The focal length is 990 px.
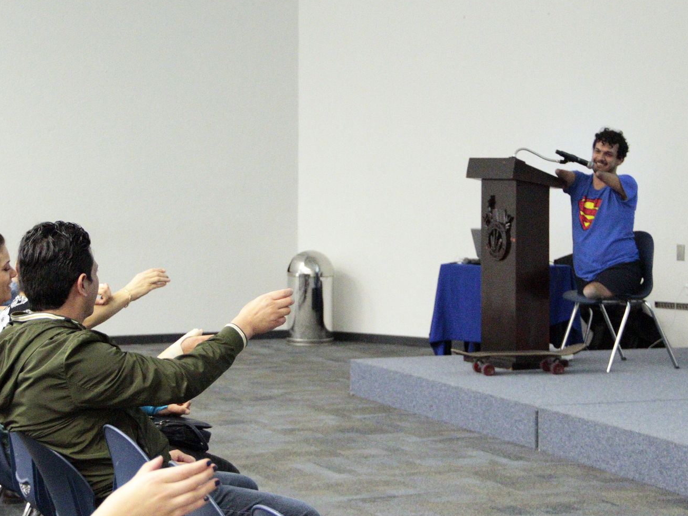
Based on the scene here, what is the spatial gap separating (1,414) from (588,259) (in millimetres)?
4180

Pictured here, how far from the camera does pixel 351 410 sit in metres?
5.80

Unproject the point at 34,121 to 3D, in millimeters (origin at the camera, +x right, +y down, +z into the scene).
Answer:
(-2611, -1154, 8297)

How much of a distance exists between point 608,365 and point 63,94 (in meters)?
5.15

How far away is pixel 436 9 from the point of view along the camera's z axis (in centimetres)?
840

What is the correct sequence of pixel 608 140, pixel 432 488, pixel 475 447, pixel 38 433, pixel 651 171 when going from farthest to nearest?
1. pixel 651 171
2. pixel 608 140
3. pixel 475 447
4. pixel 432 488
5. pixel 38 433

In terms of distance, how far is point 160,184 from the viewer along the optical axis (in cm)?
886

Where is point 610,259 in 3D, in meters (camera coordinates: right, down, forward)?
(1.55, 0.01, 5.79)

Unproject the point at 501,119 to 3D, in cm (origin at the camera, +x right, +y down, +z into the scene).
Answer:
(127, -112, 800)

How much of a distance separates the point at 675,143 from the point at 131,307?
4711 millimetres

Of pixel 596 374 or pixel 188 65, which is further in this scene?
pixel 188 65

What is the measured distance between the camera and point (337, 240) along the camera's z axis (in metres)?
9.22

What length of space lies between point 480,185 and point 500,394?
346cm

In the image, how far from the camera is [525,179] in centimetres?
547

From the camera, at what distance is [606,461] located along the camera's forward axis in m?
4.33

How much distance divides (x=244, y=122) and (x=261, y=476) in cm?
541

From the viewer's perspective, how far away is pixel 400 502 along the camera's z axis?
3889 millimetres

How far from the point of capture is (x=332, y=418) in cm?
557

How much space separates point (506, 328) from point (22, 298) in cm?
288

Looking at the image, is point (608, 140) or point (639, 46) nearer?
point (608, 140)

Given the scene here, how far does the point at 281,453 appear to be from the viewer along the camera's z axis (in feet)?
15.5

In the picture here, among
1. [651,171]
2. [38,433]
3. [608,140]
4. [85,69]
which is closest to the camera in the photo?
[38,433]
